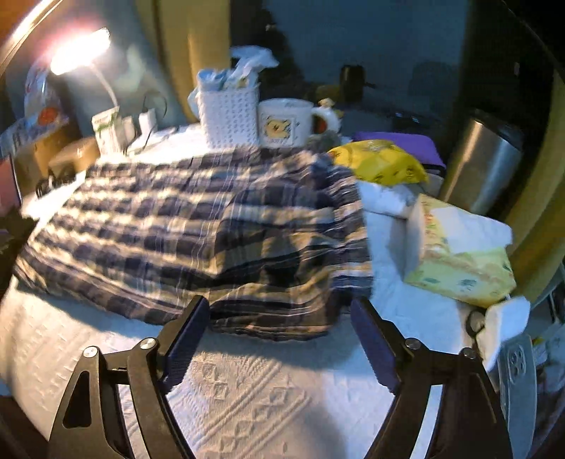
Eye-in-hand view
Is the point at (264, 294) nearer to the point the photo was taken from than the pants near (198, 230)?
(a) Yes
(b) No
(a) Yes
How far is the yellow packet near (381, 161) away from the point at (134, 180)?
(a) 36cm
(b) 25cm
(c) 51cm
(a) 36cm
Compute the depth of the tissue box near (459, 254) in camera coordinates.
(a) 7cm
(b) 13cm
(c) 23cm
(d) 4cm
(b) 13cm
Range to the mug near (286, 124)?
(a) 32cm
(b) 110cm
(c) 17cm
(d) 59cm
(a) 32cm
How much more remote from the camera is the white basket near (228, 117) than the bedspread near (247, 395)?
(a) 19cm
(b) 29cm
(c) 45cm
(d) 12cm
(a) 19cm
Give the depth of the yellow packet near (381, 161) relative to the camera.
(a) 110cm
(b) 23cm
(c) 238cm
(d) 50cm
(b) 23cm
